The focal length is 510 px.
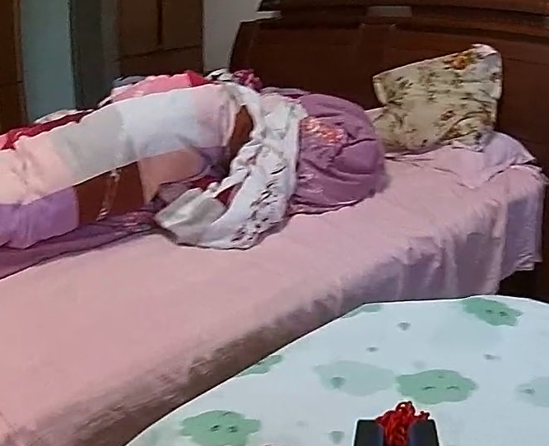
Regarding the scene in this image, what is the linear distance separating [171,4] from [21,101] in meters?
1.212

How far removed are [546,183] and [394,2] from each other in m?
1.044

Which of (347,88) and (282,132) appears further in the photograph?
(347,88)

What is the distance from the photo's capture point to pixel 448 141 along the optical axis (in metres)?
1.508

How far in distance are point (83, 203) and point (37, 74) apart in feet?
9.710

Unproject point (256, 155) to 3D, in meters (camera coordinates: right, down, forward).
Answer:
(-0.046, -0.160, 1.206)

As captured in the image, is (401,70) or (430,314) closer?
(430,314)

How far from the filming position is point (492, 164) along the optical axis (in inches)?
56.56

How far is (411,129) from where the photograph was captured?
1574 mm

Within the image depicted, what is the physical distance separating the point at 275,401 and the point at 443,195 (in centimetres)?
102.7

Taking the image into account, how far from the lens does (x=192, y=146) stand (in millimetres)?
1152

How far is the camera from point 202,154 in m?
1.183

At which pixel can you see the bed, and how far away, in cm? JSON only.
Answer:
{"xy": [155, 331], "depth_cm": 80.8}

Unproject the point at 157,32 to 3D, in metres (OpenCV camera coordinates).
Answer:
(-0.828, -1.283, 3.193)

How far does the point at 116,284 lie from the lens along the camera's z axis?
95.9cm

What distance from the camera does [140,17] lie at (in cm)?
306.6

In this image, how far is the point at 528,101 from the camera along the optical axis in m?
1.497

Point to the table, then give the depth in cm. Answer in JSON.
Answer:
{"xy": [467, 388], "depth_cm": 40.4}

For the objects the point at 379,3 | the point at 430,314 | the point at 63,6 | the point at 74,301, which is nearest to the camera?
the point at 430,314
